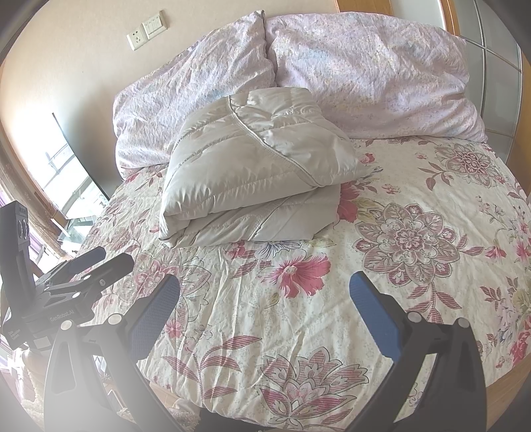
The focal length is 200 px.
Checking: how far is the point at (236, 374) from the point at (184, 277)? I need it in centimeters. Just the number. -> 15.6
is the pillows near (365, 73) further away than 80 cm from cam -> nope
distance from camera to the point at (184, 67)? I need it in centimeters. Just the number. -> 41.4
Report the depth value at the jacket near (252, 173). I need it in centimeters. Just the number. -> 22.8
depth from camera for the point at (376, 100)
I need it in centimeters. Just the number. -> 33.8
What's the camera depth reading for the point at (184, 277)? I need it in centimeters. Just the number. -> 27.2
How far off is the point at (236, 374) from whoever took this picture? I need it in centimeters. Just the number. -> 16.8
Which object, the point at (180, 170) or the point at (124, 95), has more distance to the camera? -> point at (124, 95)
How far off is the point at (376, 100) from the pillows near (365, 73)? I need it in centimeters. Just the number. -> 6.4
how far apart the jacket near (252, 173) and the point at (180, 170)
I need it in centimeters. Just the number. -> 11.2
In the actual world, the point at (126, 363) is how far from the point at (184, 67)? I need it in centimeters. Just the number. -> 60.8
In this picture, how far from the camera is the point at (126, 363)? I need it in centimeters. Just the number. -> 4.2
